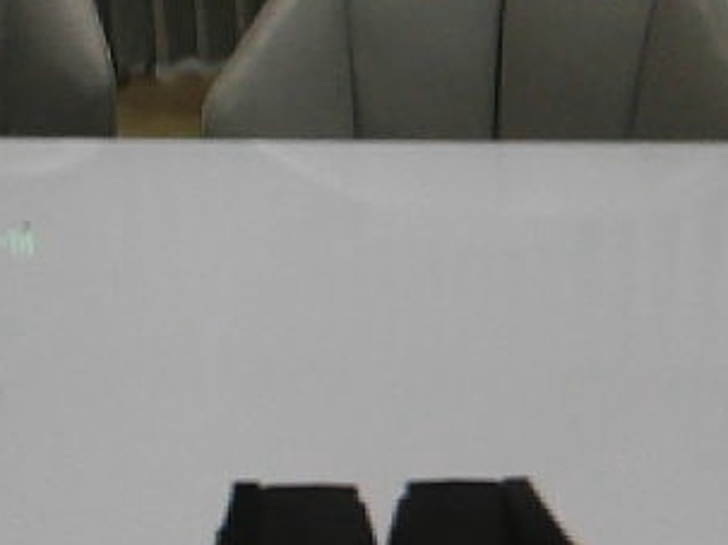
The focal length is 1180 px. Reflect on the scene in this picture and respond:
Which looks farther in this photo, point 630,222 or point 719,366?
point 630,222

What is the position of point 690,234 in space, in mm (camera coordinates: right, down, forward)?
(199, -23, 720)

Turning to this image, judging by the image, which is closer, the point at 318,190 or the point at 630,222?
the point at 630,222

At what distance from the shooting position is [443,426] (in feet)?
1.708

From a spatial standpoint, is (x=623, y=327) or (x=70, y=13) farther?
(x=70, y=13)

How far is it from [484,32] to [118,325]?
546 mm

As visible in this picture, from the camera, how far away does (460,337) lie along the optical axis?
59.8cm

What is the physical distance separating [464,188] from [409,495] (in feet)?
2.271

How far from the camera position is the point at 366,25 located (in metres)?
1.037

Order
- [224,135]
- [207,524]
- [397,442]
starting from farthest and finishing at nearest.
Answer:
[224,135] > [397,442] > [207,524]

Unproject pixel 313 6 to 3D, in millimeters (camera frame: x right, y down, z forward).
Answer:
(-44, -232, 1025)

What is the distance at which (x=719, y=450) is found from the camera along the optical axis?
1.630ft

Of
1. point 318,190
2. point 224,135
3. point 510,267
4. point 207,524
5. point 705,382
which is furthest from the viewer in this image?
point 224,135

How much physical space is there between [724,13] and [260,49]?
0.379 m

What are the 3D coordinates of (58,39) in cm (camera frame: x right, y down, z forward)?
(-28.7, -21.9, 111.3)

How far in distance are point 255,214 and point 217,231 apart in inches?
1.50

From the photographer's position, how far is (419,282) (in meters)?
0.662

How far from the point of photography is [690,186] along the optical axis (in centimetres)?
79.6

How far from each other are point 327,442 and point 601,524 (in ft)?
0.400

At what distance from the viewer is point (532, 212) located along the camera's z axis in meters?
0.760

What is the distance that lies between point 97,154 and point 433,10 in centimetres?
33.7

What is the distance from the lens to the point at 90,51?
3.616ft

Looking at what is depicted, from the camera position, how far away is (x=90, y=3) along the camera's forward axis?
1139 millimetres
